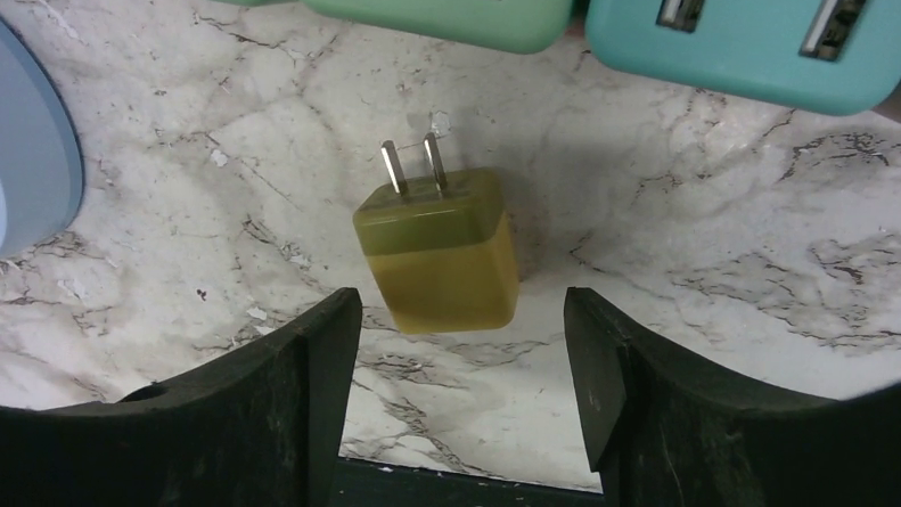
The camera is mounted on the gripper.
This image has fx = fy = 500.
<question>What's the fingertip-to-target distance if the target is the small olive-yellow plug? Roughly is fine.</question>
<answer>Around 3 cm.</answer>
